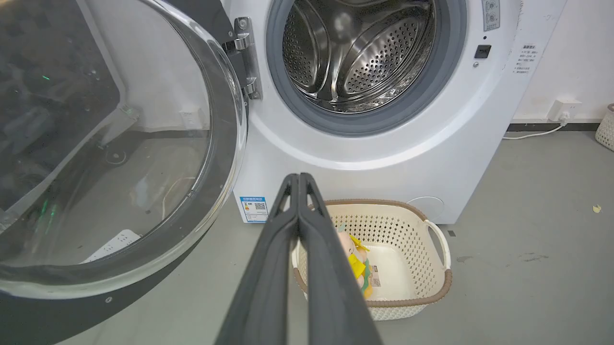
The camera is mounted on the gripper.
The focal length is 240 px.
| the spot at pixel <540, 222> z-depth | 66.7 centimeters |
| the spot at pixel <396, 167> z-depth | 53.1 centimeters |
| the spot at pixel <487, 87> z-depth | 41.5 centimeters |
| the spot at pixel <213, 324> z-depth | 51.6 centimeters |
